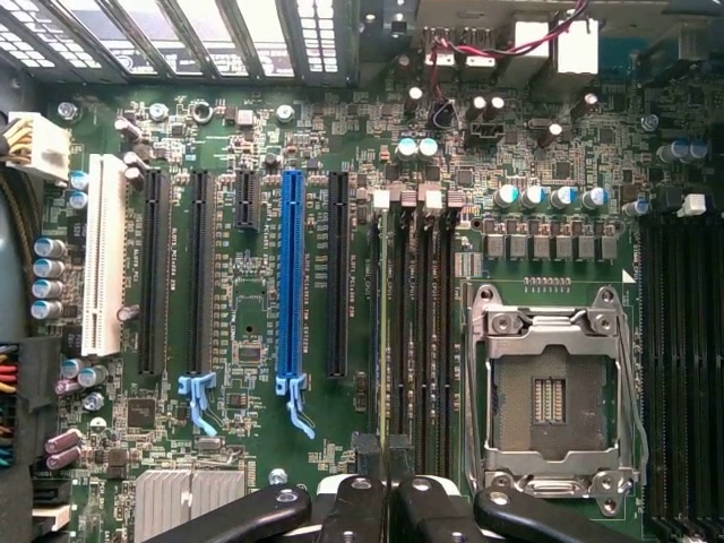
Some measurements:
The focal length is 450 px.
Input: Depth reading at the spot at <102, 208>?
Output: 191 millimeters
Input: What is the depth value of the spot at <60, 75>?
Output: 199 millimeters
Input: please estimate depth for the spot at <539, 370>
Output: 200 millimeters
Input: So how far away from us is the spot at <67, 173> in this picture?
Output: 201 millimeters
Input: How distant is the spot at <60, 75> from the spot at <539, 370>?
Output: 254 millimeters
